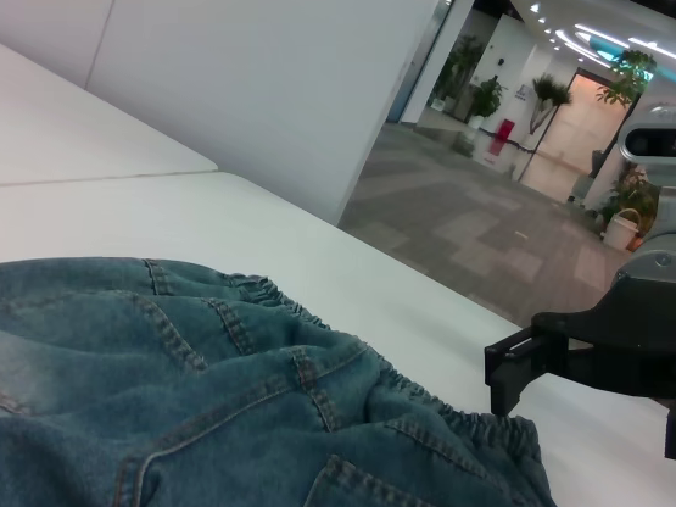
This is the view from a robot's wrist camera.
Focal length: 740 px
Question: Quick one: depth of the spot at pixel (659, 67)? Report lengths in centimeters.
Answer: That's 520.7 cm.

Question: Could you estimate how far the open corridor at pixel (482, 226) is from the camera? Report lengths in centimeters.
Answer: Around 402.4 cm.

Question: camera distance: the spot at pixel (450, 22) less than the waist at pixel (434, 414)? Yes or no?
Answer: No

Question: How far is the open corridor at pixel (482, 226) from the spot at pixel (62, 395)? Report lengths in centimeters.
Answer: 380.2 cm

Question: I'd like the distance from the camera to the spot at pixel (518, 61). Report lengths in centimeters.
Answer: The spot at pixel (518, 61) sits about 541.9 cm away.

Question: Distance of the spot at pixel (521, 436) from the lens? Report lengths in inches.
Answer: About 18.1 in from the camera.

